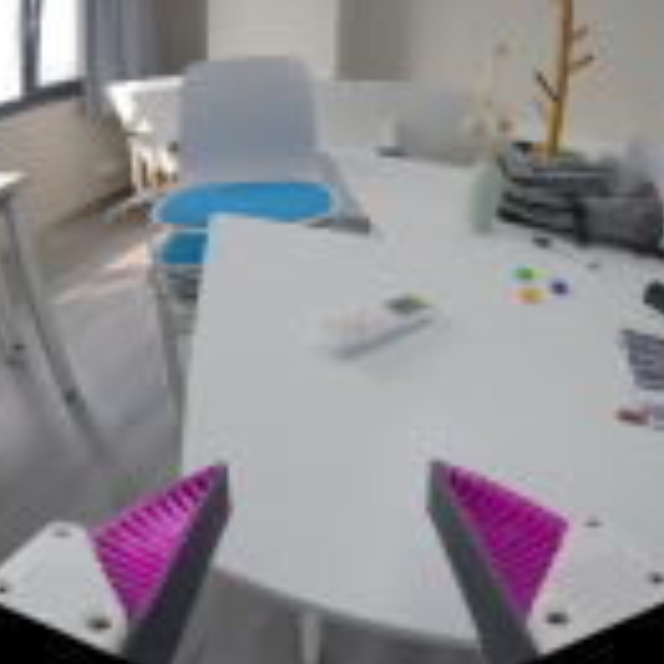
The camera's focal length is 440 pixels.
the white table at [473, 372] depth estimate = 19.3 inches
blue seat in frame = true
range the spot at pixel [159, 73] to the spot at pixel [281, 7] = 55.3 inches
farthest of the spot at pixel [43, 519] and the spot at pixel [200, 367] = the spot at pixel [43, 519]
